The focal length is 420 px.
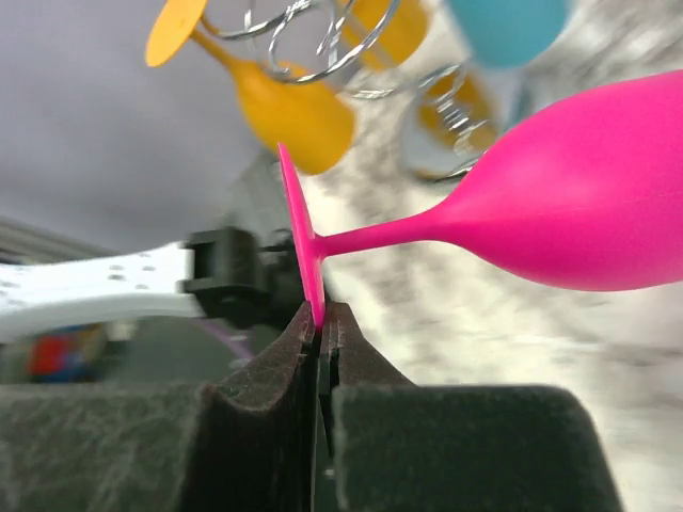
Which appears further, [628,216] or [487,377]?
[487,377]

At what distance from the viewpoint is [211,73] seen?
563mm

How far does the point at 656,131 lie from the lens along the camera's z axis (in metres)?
0.12

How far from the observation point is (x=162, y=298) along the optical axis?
383mm

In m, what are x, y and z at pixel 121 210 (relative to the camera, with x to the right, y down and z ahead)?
(-0.347, -0.074, 0.652)

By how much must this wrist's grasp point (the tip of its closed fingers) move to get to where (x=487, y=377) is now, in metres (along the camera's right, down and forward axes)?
(0.122, 0.077, 0.188)

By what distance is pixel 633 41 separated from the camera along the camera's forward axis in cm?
35.4

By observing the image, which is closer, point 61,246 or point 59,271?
point 59,271

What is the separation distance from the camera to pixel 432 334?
14.96 inches

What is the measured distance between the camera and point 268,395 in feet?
0.23

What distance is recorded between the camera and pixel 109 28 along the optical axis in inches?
19.13

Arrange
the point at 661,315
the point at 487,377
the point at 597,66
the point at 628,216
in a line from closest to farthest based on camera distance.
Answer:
the point at 628,216, the point at 661,315, the point at 487,377, the point at 597,66

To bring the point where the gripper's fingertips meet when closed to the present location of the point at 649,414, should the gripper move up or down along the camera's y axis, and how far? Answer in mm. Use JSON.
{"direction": "down", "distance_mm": 82}

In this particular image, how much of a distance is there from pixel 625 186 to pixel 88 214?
2.286ft

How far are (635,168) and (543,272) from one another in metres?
0.04

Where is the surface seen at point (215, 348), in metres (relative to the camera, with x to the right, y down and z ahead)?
(-0.175, 0.123, 0.572)

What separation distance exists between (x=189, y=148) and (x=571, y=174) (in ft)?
1.95

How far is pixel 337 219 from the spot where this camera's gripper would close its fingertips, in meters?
0.37

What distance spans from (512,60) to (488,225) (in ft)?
0.77

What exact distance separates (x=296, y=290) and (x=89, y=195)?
37.7cm

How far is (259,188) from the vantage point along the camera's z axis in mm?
640

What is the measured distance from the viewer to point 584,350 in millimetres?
300

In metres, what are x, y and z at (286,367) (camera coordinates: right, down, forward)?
(-0.012, 0.023, 0.087)

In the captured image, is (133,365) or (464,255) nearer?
(464,255)

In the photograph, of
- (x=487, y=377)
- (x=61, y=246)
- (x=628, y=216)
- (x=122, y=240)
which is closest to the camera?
(x=628, y=216)

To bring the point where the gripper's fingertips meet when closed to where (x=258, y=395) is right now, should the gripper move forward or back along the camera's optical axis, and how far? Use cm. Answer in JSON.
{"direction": "back", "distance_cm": 7.8}

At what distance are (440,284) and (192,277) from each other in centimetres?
22.7
